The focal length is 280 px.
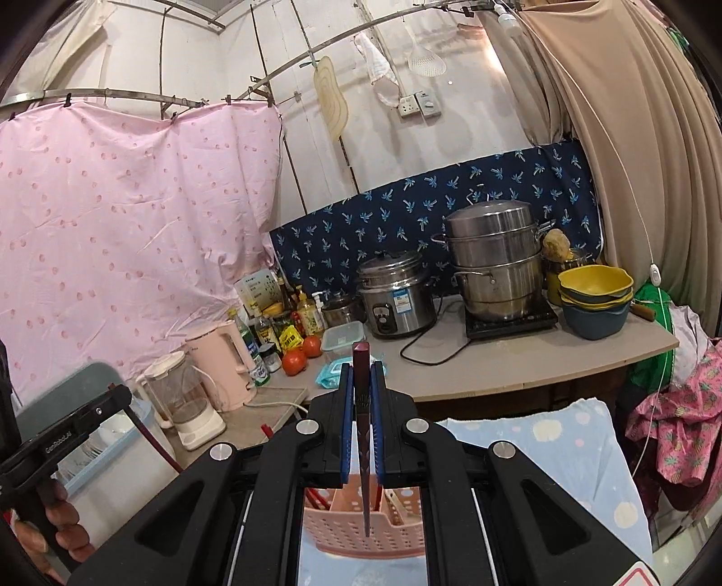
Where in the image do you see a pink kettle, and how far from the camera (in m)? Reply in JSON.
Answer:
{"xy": [221, 365], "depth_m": 0.693}

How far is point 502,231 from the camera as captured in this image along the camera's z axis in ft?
2.082

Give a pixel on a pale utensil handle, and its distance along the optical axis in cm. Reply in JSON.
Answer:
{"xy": [394, 497], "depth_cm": 29.9}

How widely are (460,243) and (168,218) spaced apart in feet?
3.147

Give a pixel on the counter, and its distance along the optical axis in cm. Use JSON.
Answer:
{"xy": [519, 365], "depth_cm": 59.2}

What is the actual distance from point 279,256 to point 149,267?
0.709 meters

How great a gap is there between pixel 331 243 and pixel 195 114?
0.879m

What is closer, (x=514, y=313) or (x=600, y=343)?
(x=600, y=343)

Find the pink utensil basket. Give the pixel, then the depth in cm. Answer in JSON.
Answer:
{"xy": [340, 529], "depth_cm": 26.4}

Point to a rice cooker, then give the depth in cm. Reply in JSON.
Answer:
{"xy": [397, 297], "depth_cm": 88.6}

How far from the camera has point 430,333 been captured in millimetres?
913

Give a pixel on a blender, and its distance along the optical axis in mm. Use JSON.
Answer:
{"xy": [185, 405], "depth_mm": 609}

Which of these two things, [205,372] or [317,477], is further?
[205,372]

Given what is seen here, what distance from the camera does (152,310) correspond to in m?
0.692

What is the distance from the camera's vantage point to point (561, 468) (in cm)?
31.3

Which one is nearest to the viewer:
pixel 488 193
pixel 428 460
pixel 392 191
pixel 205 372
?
pixel 428 460

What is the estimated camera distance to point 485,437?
454 millimetres

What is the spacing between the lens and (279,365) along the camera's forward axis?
3.219 ft

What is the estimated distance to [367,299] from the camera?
0.938m

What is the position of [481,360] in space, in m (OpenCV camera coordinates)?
(0.308, 0.150, 0.672)

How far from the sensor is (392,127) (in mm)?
1046

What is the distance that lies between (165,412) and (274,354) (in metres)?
0.458

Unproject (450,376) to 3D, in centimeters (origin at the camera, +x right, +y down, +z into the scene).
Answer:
(21.6, 18.2, 65.5)
